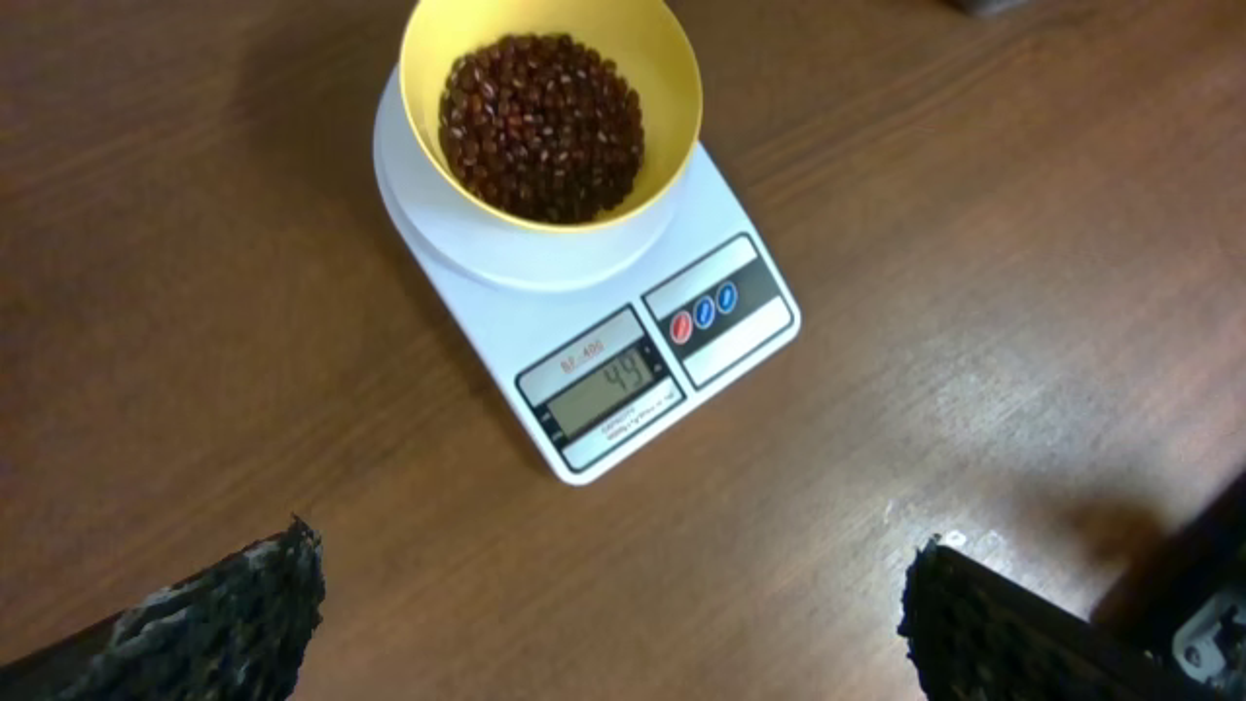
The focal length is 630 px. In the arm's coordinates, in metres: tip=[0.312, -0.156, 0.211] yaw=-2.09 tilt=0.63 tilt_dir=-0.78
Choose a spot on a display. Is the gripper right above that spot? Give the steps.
Display: pixel (620, 378)
Spot straight below the gripper: (535, 486)
Gap right in the picture ≈ 0.038 m
Gap up in the picture ≈ 0.053 m
Picture right, in the arm's axes = (cos(yaw), sin(yaw)) = (cos(-2.09), sin(-2.09)) = (-0.496, -0.868)
Picture up, in the arm's axes = (-sin(yaw), cos(yaw)) = (0.868, -0.496)
Move = gap right × picture right + gap up × picture up = 0.038 × (-0.496, -0.868) + 0.053 × (0.868, -0.496) = (0.027, -0.059) m
New position = tip + move = (0.312, -0.156) + (0.027, -0.059) = (0.339, -0.215) m
Distance to move = √(0.027² + (-0.059)²) = 0.065 m
Lined up (within 0.02 m)? 0.065 ≥ 0.02, so no
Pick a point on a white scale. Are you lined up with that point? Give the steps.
White scale: pixel (620, 318)
Spot straight below the gripper: (535, 486)
Gap right in the picture ≈ 0.037 m
Gap up in the picture ≈ 0.081 m
Picture right, in the arm's axes = (cos(yaw), sin(yaw)) = (cos(-2.09), sin(-2.09)) = (-0.496, -0.868)
Picture up, in the arm's axes = (-sin(yaw), cos(yaw)) = (0.868, -0.496)
Move = gap right × picture right + gap up × picture up = 0.037 × (-0.496, -0.868) + 0.081 × (0.868, -0.496) = (0.052, -0.072) m
New position = tip + move = (0.312, -0.156) + (0.052, -0.072) = (0.364, -0.228) m
Distance to move = √(0.052² + (-0.072)²) = 0.089 m
Lined up (within 0.02 m)? 0.089 ≥ 0.02, so no
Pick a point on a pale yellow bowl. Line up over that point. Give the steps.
Pale yellow bowl: pixel (668, 86)
Spot straight below the gripper: (535, 486)
Gap right in the picture ≈ 0.049 m
Gap up in the picture ≈ 0.177 m
Picture right, in the arm's axes = (cos(yaw), sin(yaw)) = (cos(-2.09), sin(-2.09)) = (-0.496, -0.868)
Picture up, in the arm's axes = (-sin(yaw), cos(yaw)) = (0.868, -0.496)
Move = gap right × picture right + gap up × picture up = 0.049 × (-0.496, -0.868) + 0.177 × (0.868, -0.496) = (0.129, -0.130) m
New position = tip + move = (0.312, -0.156) + (0.129, -0.130) = (0.441, -0.286) m
Distance to move = √(0.129² + (-0.130)²) = 0.183 m
Already lined up (within 0.02 m)? 0.183 ≥ 0.02, so no
